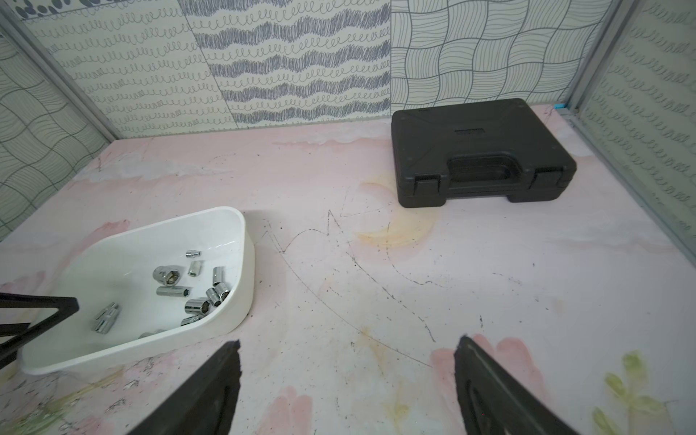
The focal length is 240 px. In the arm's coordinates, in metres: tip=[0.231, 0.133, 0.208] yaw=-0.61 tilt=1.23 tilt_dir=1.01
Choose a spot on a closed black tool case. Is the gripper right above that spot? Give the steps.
Closed black tool case: at (479, 150)
Going straight down, the gripper lands at: (374, 419)
Offset right in the picture ≈ 0.182 m
Offset up in the picture ≈ 0.284 m
Picture right, in the arm's axes = (cos(yaw), sin(yaw)) = (cos(-0.61), sin(-0.61)) = (0.820, -0.573)
Picture up, in the arm's axes = (-sin(yaw), cos(yaw)) = (0.573, 0.820)
Move = offset right × picture right + offset up × picture up = 0.182 × (0.820, -0.573) + 0.284 × (0.573, 0.820) = (0.312, 0.129) m
Goal = tip + move = (0.231, 0.133) + (0.312, 0.129) = (0.543, 0.262) m
Length of the move = √(0.312² + 0.129²) = 0.338 m
Lined up (within 0.02 m)? 0.338 ≥ 0.02, so no
